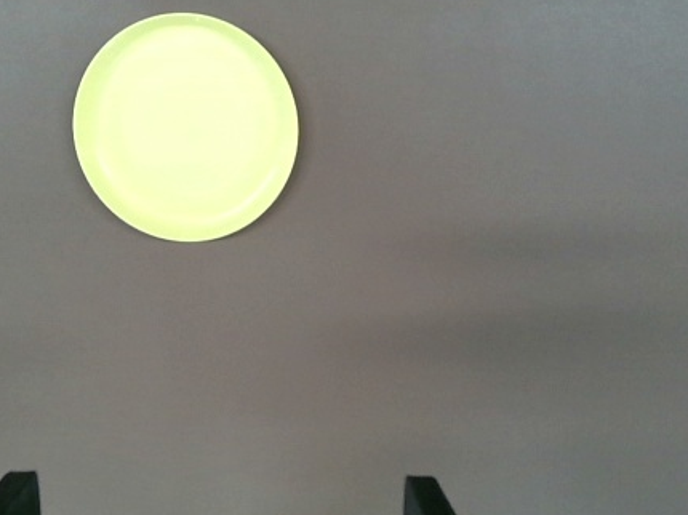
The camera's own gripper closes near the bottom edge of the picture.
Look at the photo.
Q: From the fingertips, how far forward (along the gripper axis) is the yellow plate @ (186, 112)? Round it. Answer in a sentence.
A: The gripper's remaining advance to be level with the yellow plate is 37 cm.
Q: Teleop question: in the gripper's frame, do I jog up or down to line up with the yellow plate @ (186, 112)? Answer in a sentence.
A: For pointing at the yellow plate @ (186, 112), the required vertical shift in the gripper frame is up.
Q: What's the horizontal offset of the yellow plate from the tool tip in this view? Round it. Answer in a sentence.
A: The horizontal offset in the image from the tool tip to the yellow plate is 6 cm left.
